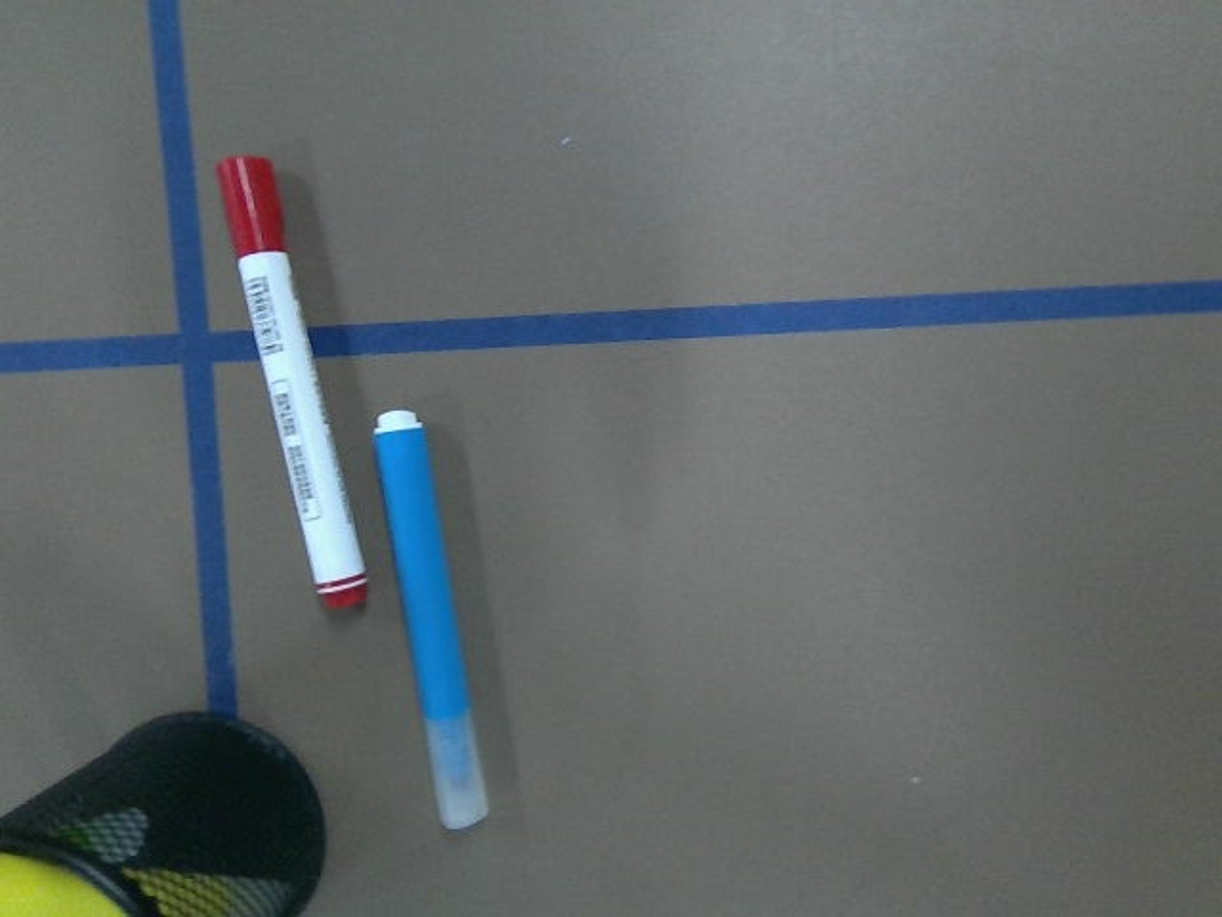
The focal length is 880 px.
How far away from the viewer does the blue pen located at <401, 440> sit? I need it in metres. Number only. 0.26
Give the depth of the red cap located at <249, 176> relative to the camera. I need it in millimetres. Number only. 264
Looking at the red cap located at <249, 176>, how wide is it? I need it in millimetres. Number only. 16
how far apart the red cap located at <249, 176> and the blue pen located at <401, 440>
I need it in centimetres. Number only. 9
